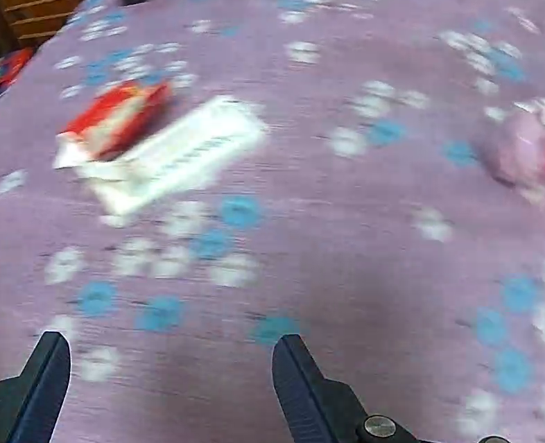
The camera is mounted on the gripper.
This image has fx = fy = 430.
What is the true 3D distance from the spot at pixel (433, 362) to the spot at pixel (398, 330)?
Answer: around 2.4 cm
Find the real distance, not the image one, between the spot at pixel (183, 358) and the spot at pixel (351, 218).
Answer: around 11.7 cm
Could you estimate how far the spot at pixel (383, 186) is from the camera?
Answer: around 24.9 cm
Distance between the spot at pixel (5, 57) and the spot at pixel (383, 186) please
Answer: around 116.1 cm
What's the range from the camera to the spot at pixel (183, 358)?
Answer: around 19.3 cm
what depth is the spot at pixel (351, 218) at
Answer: around 23.6 cm
